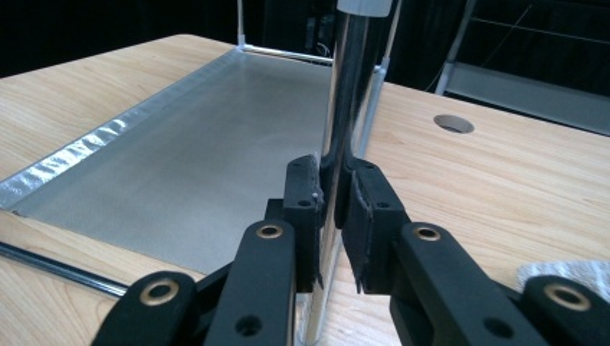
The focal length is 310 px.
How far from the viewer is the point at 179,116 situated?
367 millimetres

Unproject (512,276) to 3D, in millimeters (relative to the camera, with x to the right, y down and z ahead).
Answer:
(146, 72, 217)

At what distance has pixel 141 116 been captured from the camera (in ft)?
1.182

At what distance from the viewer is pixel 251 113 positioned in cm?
38.4

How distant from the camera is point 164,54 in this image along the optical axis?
538 millimetres

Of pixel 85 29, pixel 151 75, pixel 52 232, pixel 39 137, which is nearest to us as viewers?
pixel 52 232

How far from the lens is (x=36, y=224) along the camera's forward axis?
0.224m

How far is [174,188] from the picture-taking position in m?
0.266

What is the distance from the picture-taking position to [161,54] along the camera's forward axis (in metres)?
0.537

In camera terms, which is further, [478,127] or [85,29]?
[85,29]

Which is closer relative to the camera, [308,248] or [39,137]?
[308,248]

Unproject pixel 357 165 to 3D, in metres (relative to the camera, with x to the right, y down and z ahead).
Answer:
(0.017, -0.002, 0.097)

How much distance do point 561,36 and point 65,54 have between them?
6.560 ft

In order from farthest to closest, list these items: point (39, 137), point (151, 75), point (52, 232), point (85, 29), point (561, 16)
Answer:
1. point (561, 16)
2. point (85, 29)
3. point (151, 75)
4. point (39, 137)
5. point (52, 232)

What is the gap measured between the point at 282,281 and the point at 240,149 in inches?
10.75

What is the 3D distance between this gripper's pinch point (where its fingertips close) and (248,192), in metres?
0.165

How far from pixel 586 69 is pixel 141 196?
181.8cm

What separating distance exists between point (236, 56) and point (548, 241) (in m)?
0.511

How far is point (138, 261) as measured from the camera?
0.674ft

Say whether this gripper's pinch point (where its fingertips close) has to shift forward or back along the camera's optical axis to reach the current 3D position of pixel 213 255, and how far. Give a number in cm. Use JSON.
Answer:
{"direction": "forward", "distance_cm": 10.1}

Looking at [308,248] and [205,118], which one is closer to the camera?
[308,248]

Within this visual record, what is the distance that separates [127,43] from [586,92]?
1.932 metres

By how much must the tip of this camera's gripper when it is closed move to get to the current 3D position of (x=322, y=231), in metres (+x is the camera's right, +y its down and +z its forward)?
(-0.003, 0.011, -0.015)

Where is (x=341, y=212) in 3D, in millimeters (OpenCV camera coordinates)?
(12, 12, 98)

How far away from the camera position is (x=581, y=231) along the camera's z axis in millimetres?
257

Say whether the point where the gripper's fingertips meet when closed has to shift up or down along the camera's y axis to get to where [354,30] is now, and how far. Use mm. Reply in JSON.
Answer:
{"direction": "up", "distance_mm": 41}

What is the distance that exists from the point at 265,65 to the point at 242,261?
50.9cm
